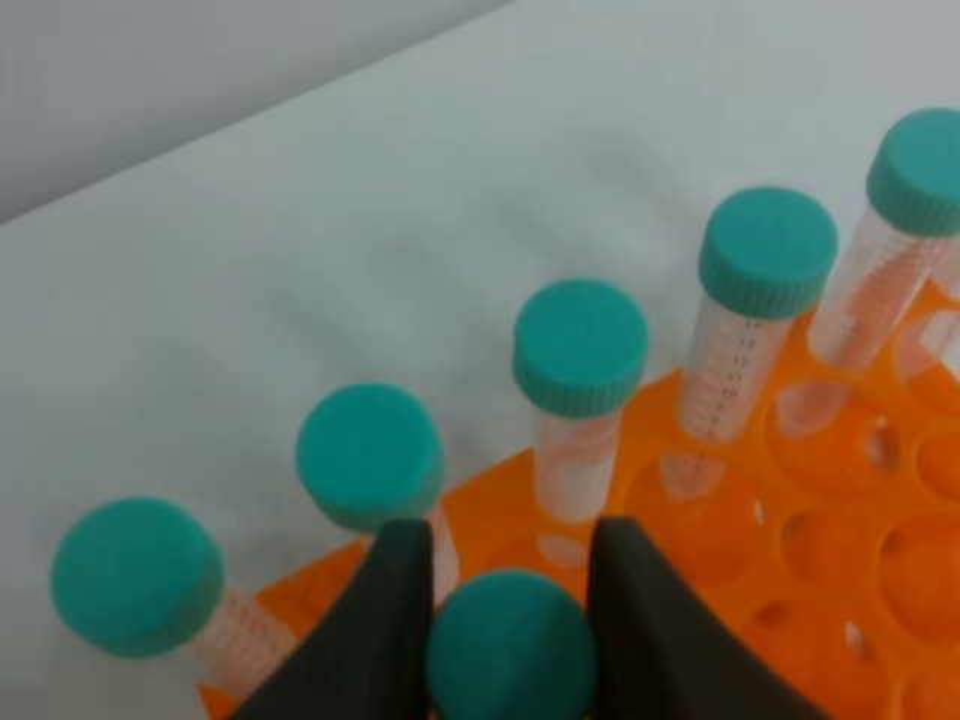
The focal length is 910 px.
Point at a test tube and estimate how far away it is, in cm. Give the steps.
Location: (512, 651)
Endpoints: (428, 645), (594, 645)
Span in pixels = 594 - 428 = 166 px
Real span ≈ 1.9 cm
Distance from the camera = focal length * real span / span in pixels = 910 * 1.9 / 166 = 10.4 cm
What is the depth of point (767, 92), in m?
0.313
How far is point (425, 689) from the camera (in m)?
0.106
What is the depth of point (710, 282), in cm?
14.7
